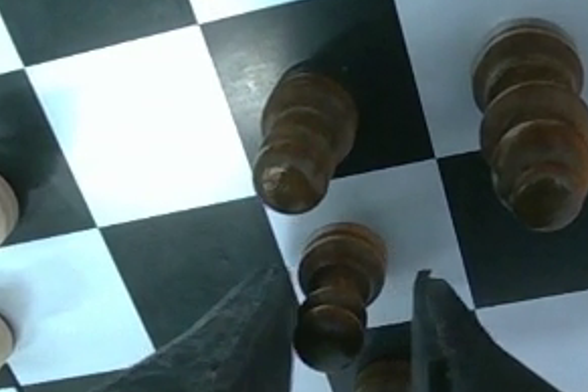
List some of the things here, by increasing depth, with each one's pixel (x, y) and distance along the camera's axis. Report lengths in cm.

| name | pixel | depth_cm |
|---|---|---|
| dark brown chess piece | [308, 122] | 13.1 |
| dark brown chess piece | [340, 271] | 14.6 |

